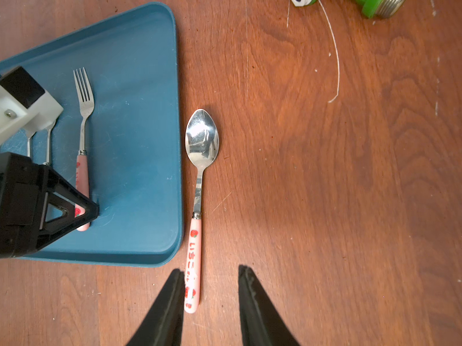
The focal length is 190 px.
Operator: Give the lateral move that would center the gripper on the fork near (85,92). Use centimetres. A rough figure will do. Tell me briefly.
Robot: Something like 16 centimetres to the left.
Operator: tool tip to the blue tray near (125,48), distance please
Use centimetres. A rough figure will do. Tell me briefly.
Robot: 25 centimetres in a straight line.
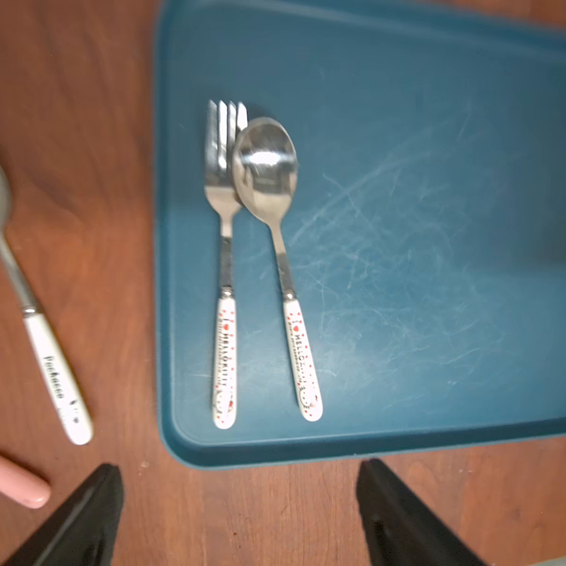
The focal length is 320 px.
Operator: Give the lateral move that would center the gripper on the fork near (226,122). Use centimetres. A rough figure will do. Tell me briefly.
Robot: Something like 1 centimetre to the left.
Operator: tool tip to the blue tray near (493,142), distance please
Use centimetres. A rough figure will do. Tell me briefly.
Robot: 24 centimetres in a straight line.
